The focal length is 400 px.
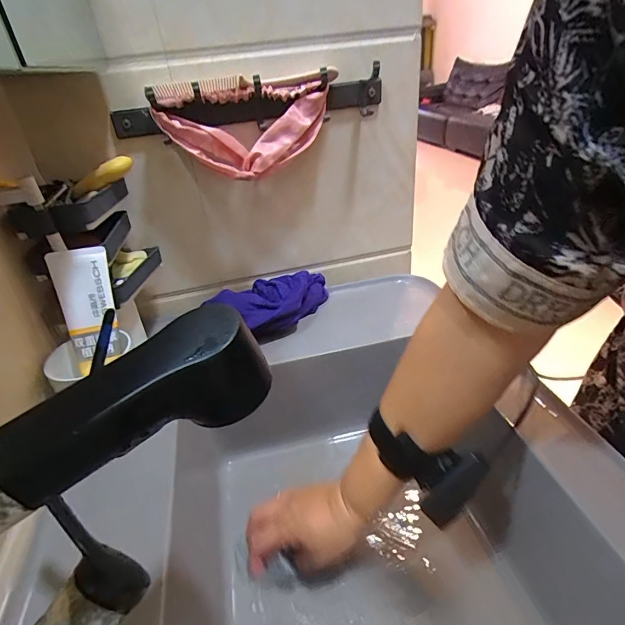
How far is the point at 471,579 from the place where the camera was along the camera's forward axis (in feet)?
1.268

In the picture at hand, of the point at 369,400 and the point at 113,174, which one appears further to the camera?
the point at 369,400

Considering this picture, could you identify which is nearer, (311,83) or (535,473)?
(535,473)

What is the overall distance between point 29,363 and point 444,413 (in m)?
0.415

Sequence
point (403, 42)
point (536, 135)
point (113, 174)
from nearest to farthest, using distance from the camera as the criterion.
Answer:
point (536, 135)
point (113, 174)
point (403, 42)

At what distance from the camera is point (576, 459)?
393mm

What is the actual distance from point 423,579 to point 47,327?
18.21 inches

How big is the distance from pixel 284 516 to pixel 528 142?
1.260 ft

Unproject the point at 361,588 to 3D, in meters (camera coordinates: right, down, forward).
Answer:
(0.049, 0.275, 0.399)

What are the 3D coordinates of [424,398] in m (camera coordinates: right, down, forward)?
(0.093, 0.072, 0.335)

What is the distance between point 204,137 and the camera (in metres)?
0.484

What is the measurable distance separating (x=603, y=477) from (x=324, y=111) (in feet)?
1.638

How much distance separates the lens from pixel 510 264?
25.2cm

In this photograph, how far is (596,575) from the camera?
34.9cm

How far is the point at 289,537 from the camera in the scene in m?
0.396

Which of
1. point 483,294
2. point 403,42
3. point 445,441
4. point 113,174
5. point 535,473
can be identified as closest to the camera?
point 483,294

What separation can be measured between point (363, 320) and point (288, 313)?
11.3 centimetres

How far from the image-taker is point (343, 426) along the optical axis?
566 mm

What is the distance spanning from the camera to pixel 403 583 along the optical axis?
0.396m

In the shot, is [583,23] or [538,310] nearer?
[583,23]

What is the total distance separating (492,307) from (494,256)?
3.6cm

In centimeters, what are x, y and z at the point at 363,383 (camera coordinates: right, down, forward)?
(7.3, 10.0, 56.8)

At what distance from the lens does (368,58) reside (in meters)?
0.513
